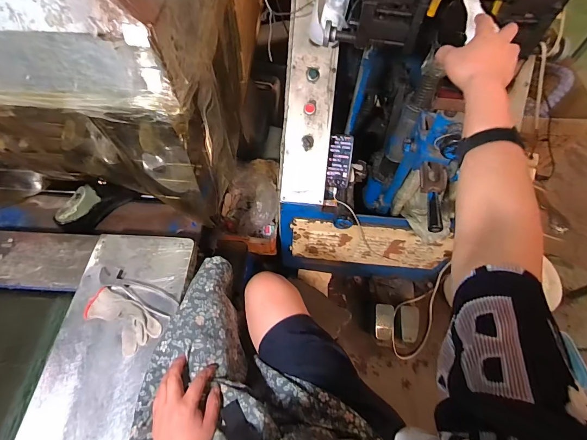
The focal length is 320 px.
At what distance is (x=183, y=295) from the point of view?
0.672m

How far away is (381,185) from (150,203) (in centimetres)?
68.5

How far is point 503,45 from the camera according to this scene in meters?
0.463

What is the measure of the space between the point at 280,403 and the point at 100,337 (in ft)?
1.228

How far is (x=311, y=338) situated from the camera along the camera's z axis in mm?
627

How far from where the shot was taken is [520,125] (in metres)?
0.868

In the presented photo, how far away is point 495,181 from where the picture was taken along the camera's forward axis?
0.368m

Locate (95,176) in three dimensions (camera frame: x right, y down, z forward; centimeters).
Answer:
(-50.3, -11.0, 80.9)

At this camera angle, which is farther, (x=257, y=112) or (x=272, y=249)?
(x=257, y=112)

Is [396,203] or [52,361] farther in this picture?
[396,203]

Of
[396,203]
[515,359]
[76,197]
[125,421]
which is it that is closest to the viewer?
[515,359]

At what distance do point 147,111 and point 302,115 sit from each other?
450mm

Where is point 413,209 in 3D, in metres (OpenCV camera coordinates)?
(0.372, -0.033, 0.981)

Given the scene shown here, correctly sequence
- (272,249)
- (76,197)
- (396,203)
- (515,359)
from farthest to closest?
(272,249)
(396,203)
(76,197)
(515,359)

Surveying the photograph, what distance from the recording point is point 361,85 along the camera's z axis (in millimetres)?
807

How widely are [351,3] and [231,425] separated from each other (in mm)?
908

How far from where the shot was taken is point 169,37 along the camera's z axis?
0.487 metres

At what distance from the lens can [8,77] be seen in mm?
504

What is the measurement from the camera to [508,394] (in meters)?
0.222

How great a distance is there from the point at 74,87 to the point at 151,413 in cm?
54.6

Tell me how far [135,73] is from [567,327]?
198.9 cm

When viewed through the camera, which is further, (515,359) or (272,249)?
(272,249)

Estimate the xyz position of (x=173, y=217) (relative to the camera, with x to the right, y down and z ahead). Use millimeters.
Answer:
(-313, -8, 826)
